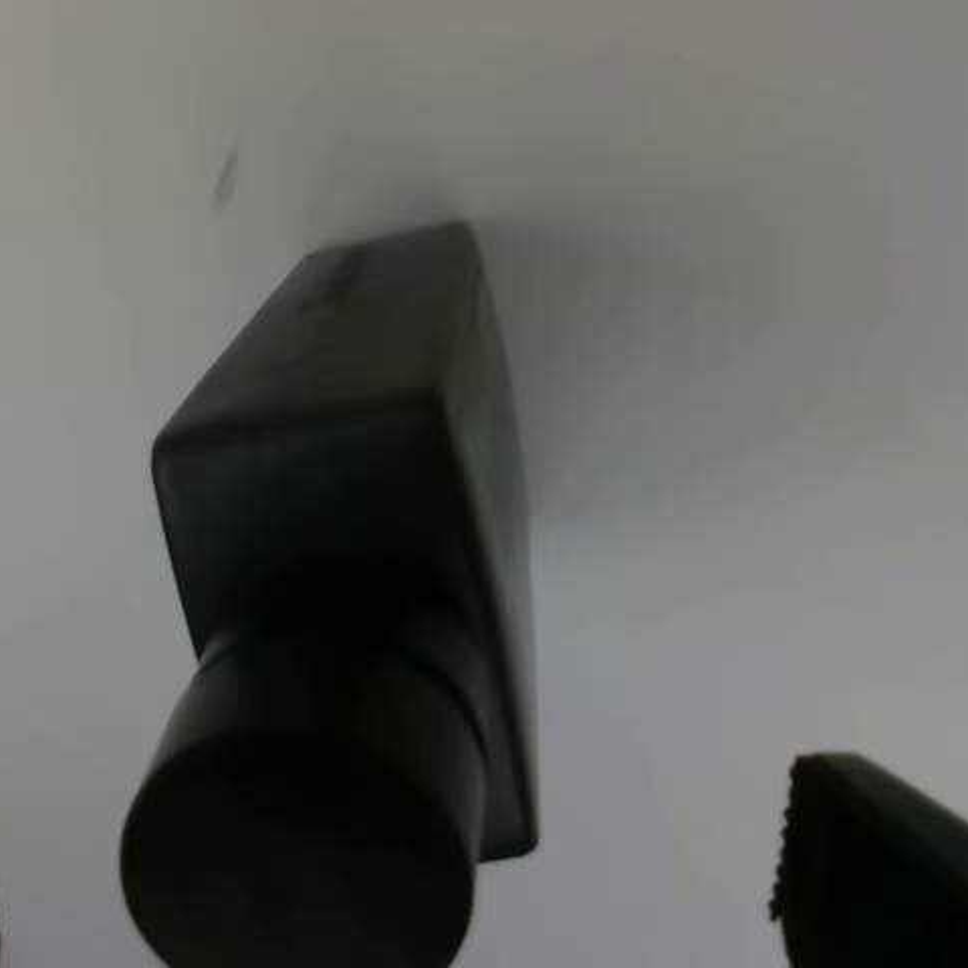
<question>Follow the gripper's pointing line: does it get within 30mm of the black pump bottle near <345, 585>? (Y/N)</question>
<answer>Y</answer>
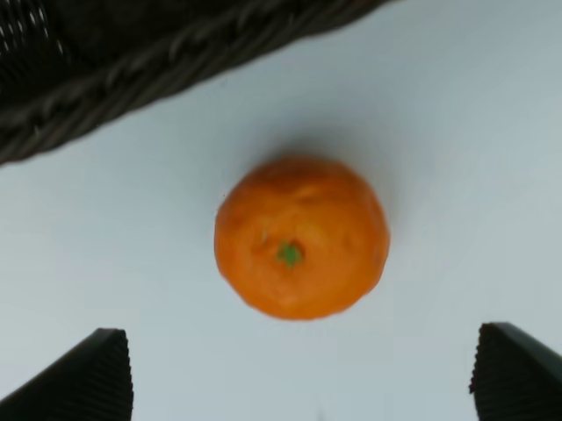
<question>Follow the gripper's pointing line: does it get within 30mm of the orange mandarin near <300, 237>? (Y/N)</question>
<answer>Y</answer>
